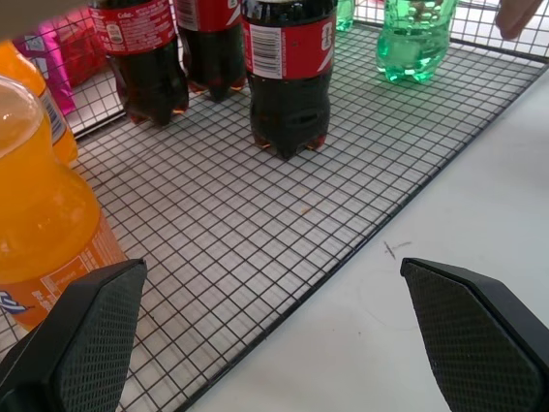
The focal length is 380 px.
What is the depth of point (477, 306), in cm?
7.2
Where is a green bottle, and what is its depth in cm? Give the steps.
Location: (414, 38)
Edge pixels: (381, 32), (448, 45)
Size in pixels = sqrt((448 - 381)^2 + (45 - 32)^2) = 68 px
Real size ≈ 5.9 cm
Distance from the camera = focal length * real size / size in pixels = 380 * 5.9 / 68 = 33.0 cm
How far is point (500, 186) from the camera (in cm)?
25.4
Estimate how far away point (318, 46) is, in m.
0.237
